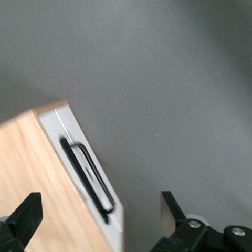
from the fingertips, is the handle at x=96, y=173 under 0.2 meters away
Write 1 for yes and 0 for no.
0
